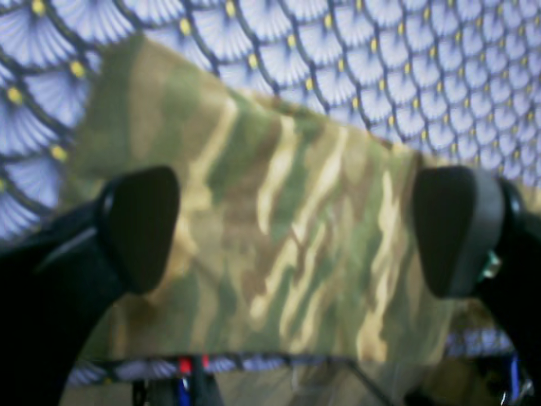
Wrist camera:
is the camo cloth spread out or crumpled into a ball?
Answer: It's spread out mostly flat, with a few wrinkles.
If you stretched a string from the spot at pixel column 26, row 85 straight to the spot at pixel column 107, row 385, how long would it be in mm? Leave out the unit.
Answer: 155
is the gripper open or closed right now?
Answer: open
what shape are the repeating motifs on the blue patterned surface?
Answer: fan or scallop shapes
What depth does the camera see the spot at pixel column 107, row 385 at in mm? Leave out the unit.
Answer: 173
How far does the spot at pixel column 225, row 238 sit from the spot at column 293, row 186 in mm? Leave out the unit.
Answer: 51
Give the depth of the spot at column 293, row 186 relative to the camera. In mm, please. Leave out the unit.
Answer: 185
